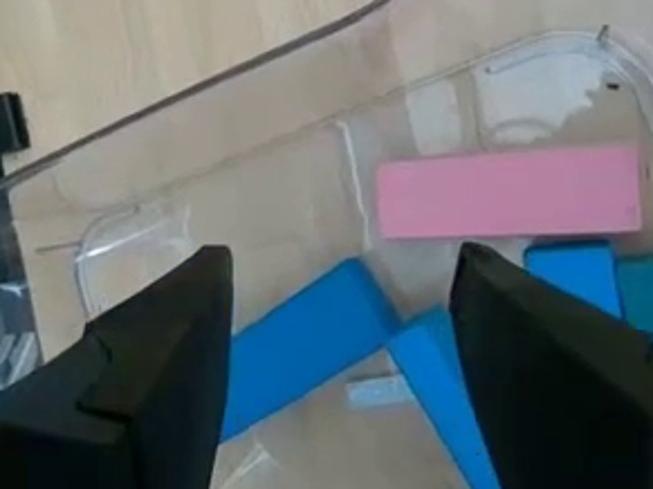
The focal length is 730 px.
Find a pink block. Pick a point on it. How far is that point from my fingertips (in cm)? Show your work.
Where the fingertips would meet: pixel (357, 269), depth ≈ 10.9 cm
Pink block: pixel (544, 194), depth ≈ 20.8 cm
Forward = object depth - fingertip depth = 20.8 - 10.9 = 9.9 cm
Right of the fingertips ≈ 6.3 cm
Down from the fingertips ≈ -0.4 cm
Total distance = √(forward² + right² + down²) = √(9.9² + 6.3² + (-0.4)²) = 11.7 cm
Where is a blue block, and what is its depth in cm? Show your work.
Pixel: (335, 321)
Edges: (270, 312), (316, 386)
Apparent span = √((316 - 270)² + (386 - 312)²) = 87 px
Actual span ≈ 2.9 cm
Distance from the camera = focal length · actual span / apparent span = 730 · 2.9 / 87 = 24.3 cm
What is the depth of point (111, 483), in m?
0.052
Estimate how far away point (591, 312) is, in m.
0.082
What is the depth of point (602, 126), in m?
0.215
